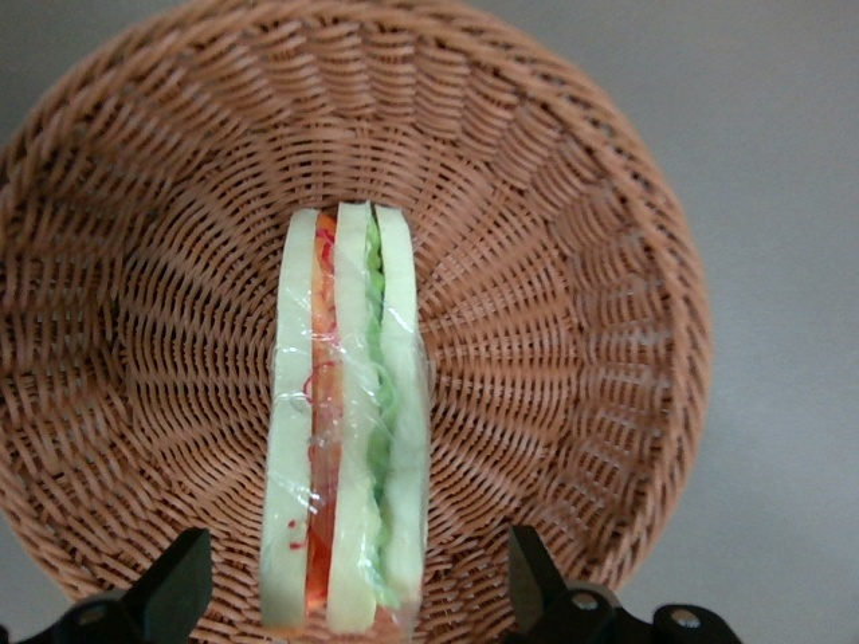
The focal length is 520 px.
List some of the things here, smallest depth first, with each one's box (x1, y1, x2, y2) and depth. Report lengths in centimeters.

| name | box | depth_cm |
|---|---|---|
| wrapped sandwich | [259, 203, 428, 640] | 14.7 |
| brown wicker basket | [0, 0, 710, 643] | 22.5 |

